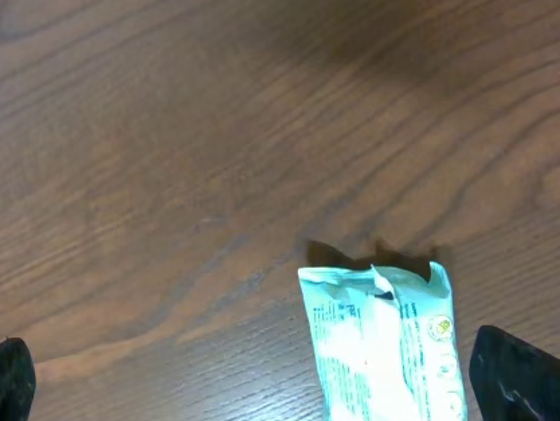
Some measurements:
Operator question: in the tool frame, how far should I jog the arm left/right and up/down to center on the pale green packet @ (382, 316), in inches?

You'd move 3 inches to the right and 3 inches down.

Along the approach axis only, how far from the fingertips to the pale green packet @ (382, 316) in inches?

4 inches.

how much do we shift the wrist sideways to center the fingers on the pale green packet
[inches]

My estimate is 3 inches to the right.

